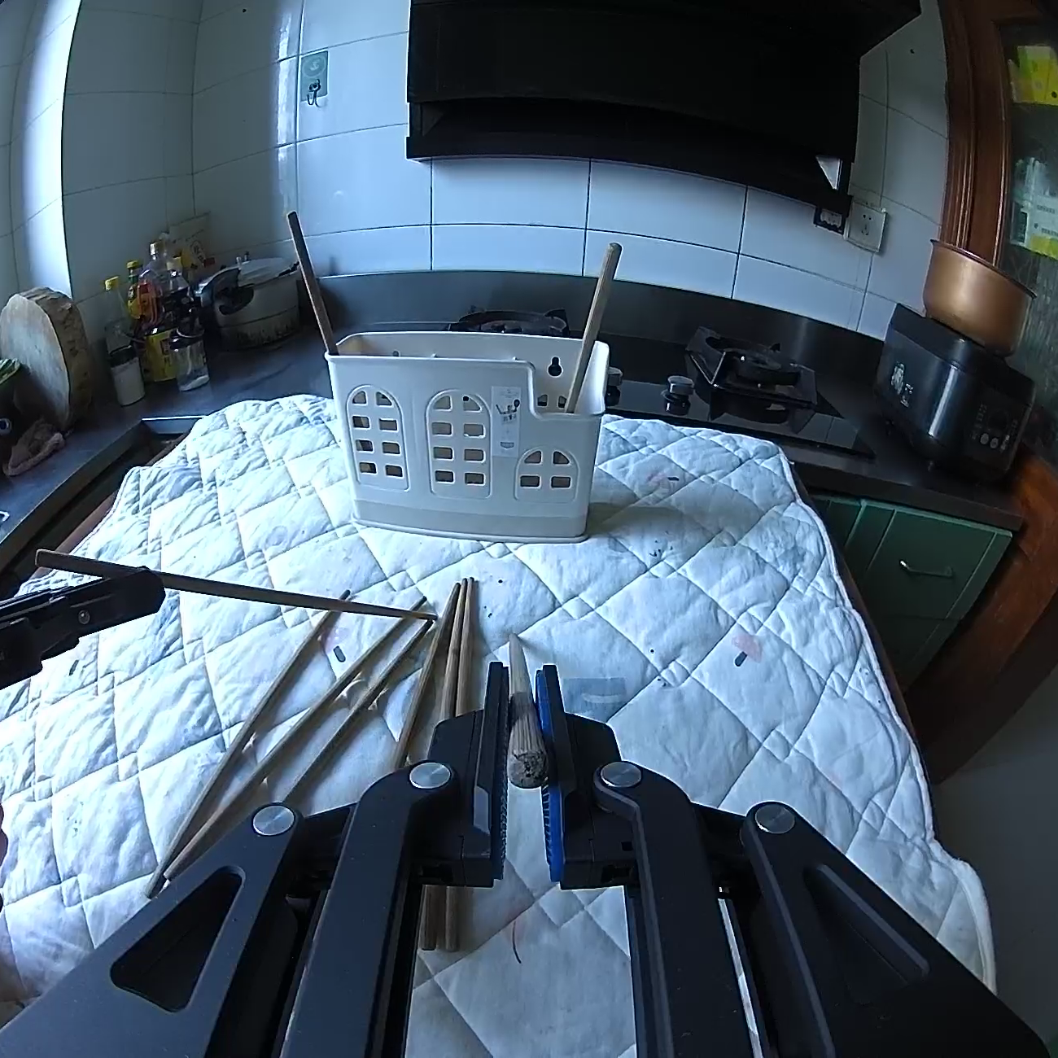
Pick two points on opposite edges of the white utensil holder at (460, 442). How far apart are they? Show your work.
Actual size ≈ 15.7 cm
Opposite edges: (455, 537), (469, 333)
Size in the image = √((469 - 455)² + (537 - 333)²) = 204 px
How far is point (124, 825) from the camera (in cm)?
18.1
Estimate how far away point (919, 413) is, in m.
0.614
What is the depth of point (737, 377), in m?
0.741
